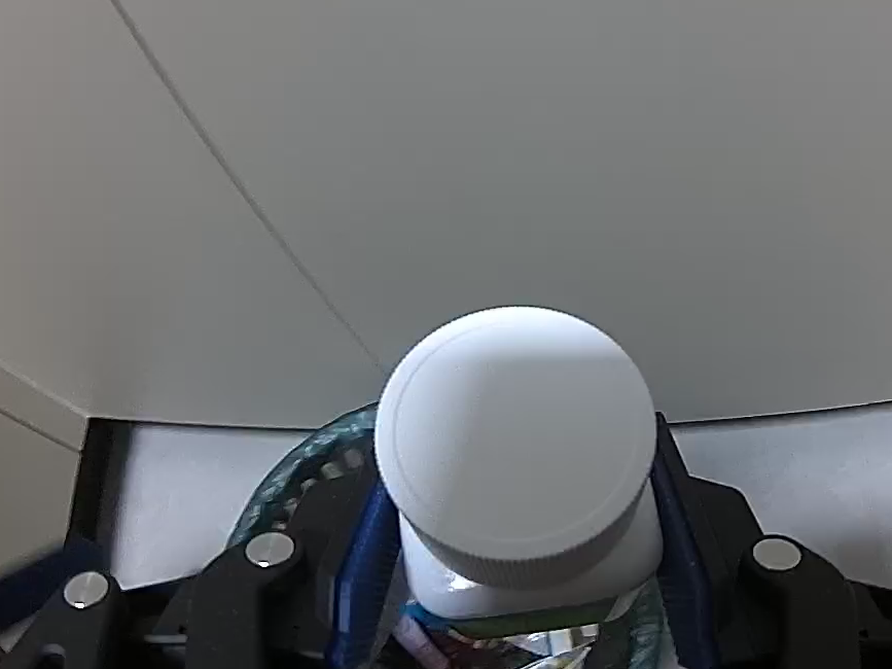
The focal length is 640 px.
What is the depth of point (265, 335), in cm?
37.7
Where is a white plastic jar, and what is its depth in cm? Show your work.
Pixel: (516, 424)
Opposite edges: (386, 487), (653, 449)
Size in the image = √((653 − 386)² + (487 − 449)²) = 270 px
True size ≈ 3.4 cm
Distance from the camera = focal length × true size / size in the image = 640 × 3.4 / 270 = 8.1 cm
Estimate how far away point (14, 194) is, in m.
0.243
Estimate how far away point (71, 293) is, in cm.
33.5
